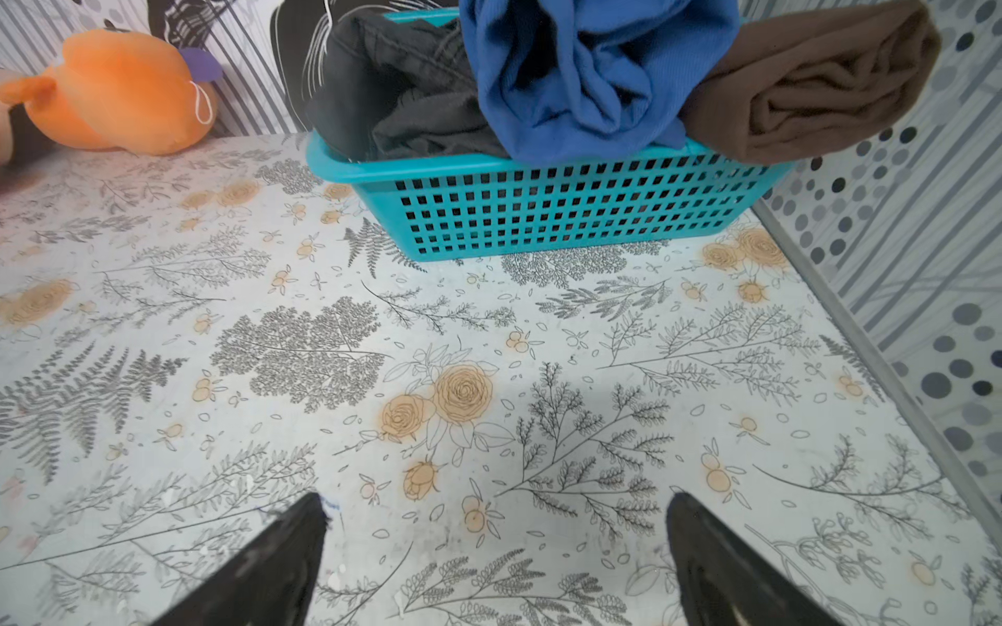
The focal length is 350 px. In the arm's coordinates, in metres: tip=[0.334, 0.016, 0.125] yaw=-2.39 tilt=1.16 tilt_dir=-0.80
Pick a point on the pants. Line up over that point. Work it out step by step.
Pants: pixel (585, 70)
Spot straight below the gripper: (503, 567)
Offset right in the picture ≈ 0.040 m
Offset up in the picture ≈ 0.160 m
Picture right, in the arm's axes = (cos(yaw), sin(yaw)) = (cos(-2.39), sin(-2.39)) = (-0.731, -0.683)
Picture up, in the arm's axes = (-sin(yaw), cos(yaw)) = (0.683, -0.731)
Move = offset right × picture right + offset up × picture up = 0.040 × (-0.731, -0.683) + 0.160 × (0.683, -0.731) = (0.080, -0.144) m
Target = tip + move = (0.334, 0.016) + (0.080, -0.144) = (0.414, -0.128) m
Length of the move = √(0.080² + (-0.144)²) = 0.165 m
Lined up before moving (within 0.02 m)? 0.165 ≥ 0.02, so no
